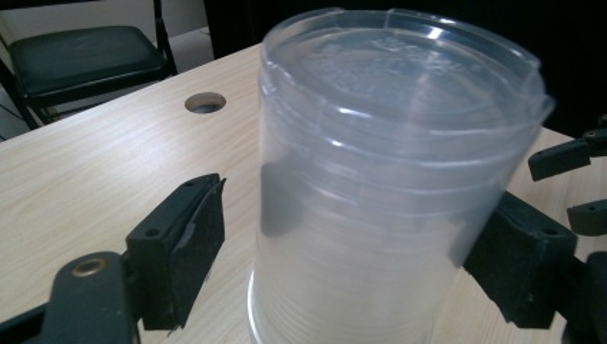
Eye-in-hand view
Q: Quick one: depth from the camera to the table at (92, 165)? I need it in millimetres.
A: 294 millimetres
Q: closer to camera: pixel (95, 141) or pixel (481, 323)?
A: Pixel (481, 323)
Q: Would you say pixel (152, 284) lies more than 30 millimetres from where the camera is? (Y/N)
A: Y
